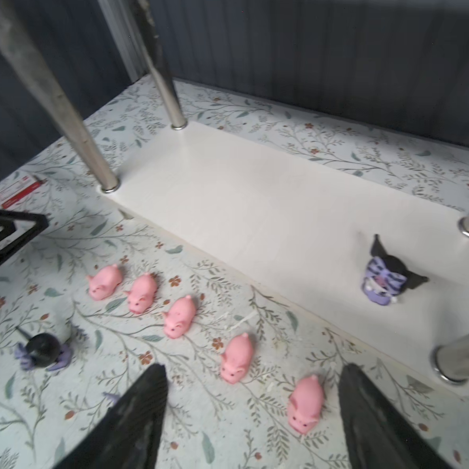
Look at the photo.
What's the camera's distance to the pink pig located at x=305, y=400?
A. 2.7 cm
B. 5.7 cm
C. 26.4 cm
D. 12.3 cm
C.
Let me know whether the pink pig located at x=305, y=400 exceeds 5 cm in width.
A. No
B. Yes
A.
